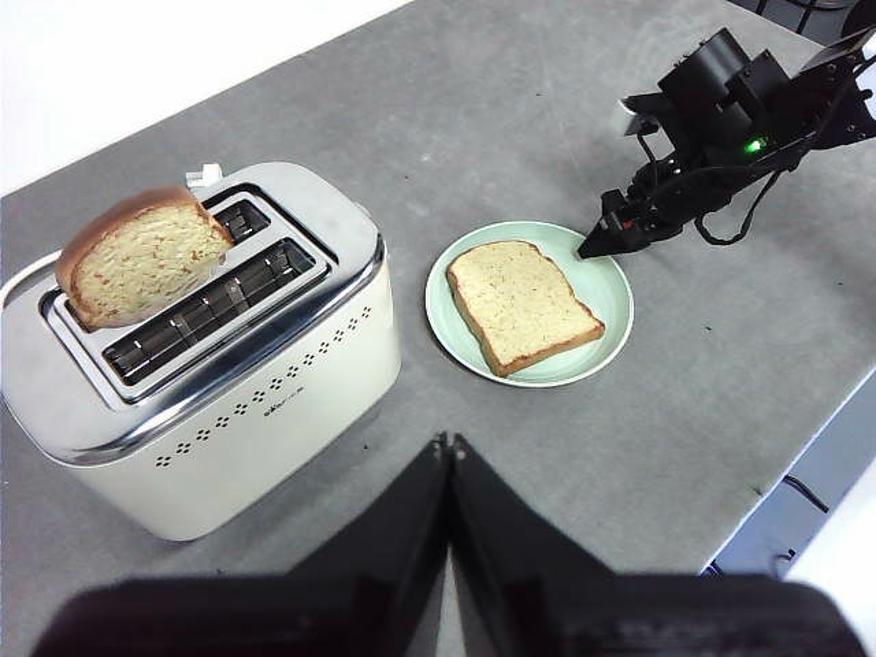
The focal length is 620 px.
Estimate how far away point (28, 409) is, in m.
0.367
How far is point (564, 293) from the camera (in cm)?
61.0
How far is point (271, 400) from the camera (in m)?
0.422
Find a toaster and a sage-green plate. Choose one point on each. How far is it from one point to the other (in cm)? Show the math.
Toaster: at (184, 411), depth ≈ 36.9 cm
Sage-green plate: at (597, 281), depth ≈ 64.6 cm
Offset in the image plane ≈ 32.7 cm
Depth offset = 64.6 - 36.9 = 27.7 cm
Straight-line distance = √(offset in the image plane² + depth offset²) = √(32.7² + 27.7²) = 42.9 cm
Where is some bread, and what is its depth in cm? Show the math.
Position in the image: (515, 300)
Edge pixels: (471, 328), (564, 277)
Span in the image = √((564 - 471)² + (328 - 277)²) = 106 px
Real span ≈ 10.8 cm
Depth = focal length · real span / span in the image = 620 · 10.8 / 106 = 63.2 cm
